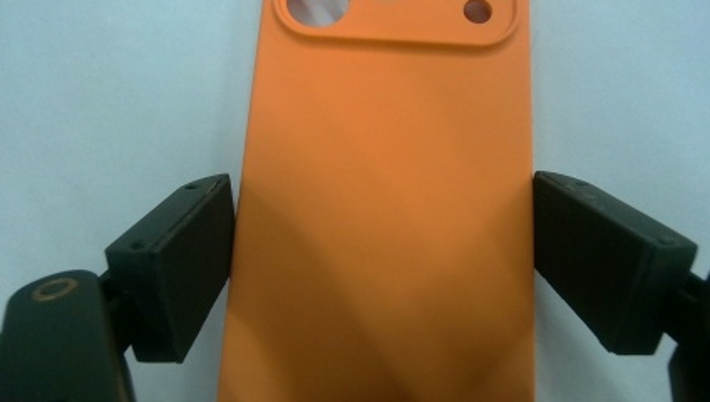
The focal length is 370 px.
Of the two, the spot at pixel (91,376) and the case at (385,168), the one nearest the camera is the spot at pixel (91,376).
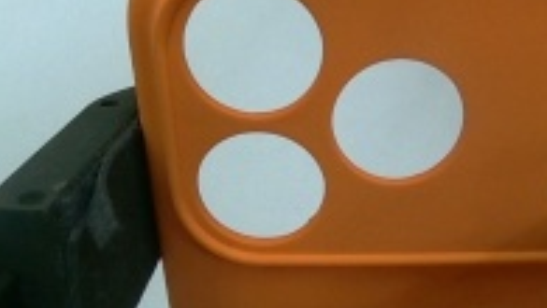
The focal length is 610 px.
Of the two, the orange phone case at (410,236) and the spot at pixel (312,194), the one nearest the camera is the orange phone case at (410,236).
